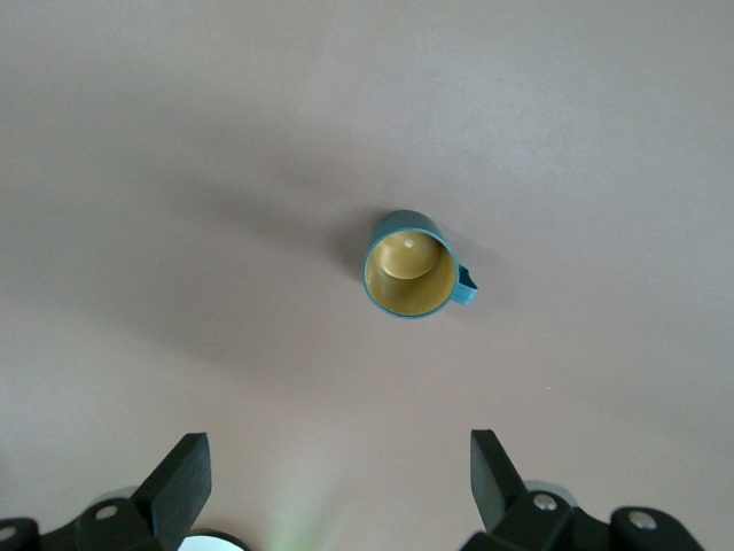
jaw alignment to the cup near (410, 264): 56mm right / 38mm up.
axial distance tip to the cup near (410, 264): 305mm.
